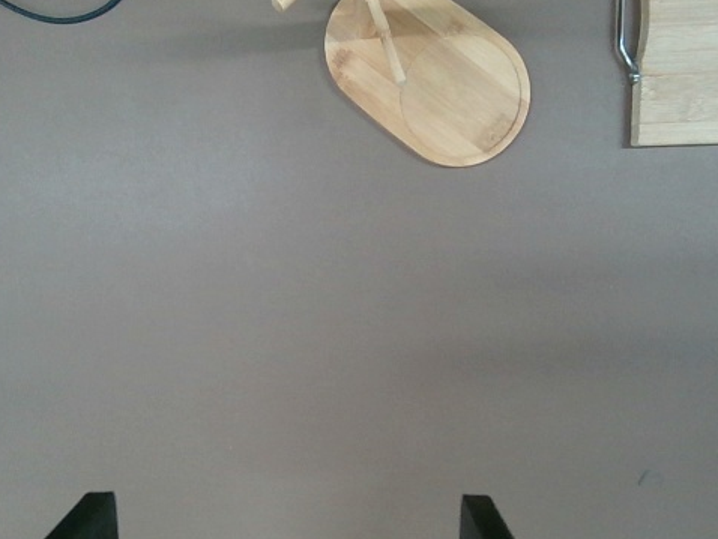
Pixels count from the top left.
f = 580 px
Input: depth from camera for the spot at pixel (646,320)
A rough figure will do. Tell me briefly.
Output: The spot at pixel (646,320) sits 634 millimetres from the camera.
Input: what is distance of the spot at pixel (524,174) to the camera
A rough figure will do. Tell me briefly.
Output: The spot at pixel (524,174) sits 617 millimetres from the camera.
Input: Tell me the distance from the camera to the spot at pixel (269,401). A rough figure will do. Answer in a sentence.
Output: The camera sees the spot at pixel (269,401) at a depth of 632 millimetres.
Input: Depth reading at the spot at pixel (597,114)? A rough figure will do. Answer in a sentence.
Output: The distance from the camera to the spot at pixel (597,114) is 613 millimetres.
